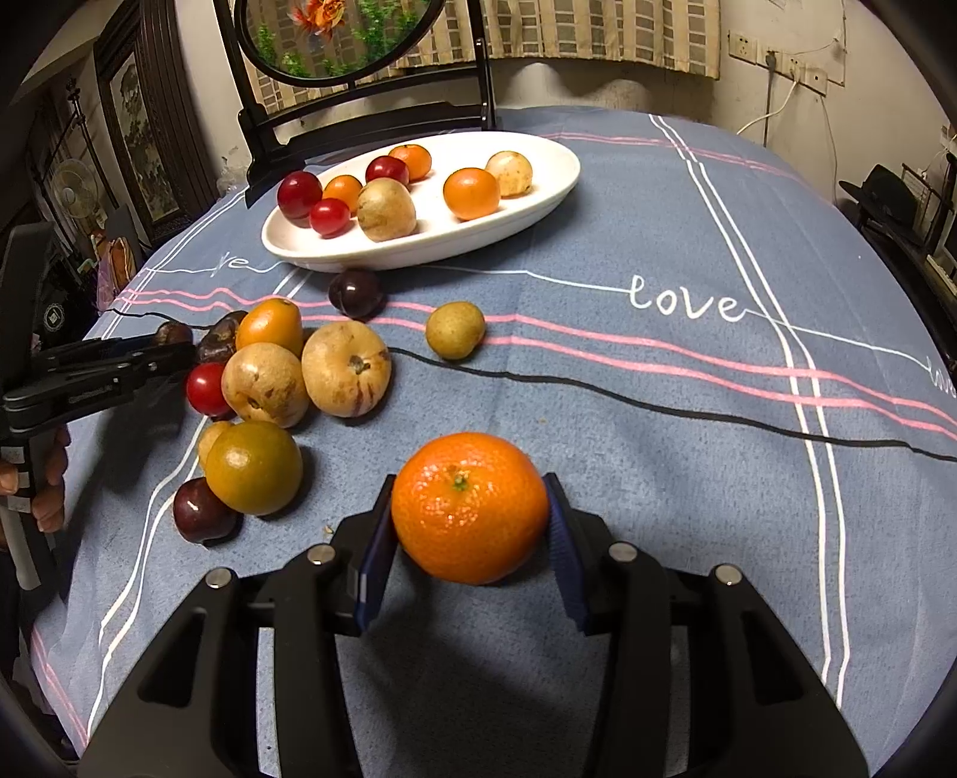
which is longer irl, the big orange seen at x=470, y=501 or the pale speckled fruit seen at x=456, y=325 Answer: the big orange
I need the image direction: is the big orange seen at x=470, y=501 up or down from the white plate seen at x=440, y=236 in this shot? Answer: down
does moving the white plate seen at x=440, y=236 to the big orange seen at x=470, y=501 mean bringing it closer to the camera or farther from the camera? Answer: closer
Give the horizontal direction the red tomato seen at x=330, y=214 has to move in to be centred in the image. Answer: right
